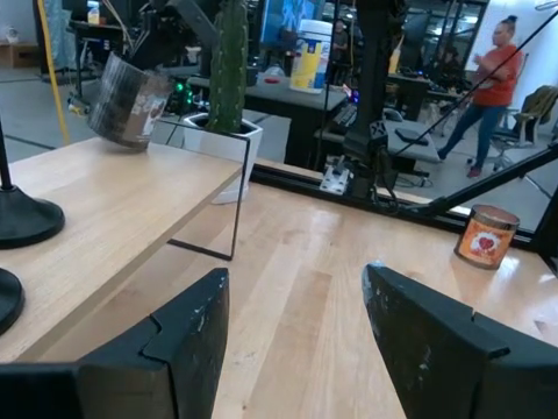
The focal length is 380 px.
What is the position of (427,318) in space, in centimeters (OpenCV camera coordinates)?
(2.9, 2.1, 7.4)

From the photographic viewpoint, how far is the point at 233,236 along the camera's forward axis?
1.859 feet

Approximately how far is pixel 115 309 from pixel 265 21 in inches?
36.75

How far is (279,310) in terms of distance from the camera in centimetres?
46.4

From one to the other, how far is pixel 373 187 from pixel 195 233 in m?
0.41

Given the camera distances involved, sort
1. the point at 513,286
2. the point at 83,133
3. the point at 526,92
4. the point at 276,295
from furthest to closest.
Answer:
the point at 526,92 > the point at 83,133 > the point at 513,286 > the point at 276,295

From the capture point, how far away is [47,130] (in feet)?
12.06

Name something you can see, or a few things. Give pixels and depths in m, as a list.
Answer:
- jar [129,98]: 0.410 m

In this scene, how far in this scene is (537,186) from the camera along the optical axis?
4105mm

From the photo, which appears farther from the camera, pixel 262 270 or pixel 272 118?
pixel 272 118

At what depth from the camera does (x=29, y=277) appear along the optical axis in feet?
0.72

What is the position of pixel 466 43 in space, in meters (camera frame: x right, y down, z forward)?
(2.116, -1.872, 4.358)

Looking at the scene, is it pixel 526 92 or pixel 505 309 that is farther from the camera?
pixel 526 92

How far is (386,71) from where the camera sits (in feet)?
2.23

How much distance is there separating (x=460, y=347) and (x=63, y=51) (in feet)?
19.54

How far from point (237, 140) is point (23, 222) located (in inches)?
16.93

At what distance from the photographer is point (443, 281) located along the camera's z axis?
1.964 feet

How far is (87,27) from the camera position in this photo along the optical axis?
4.52 m
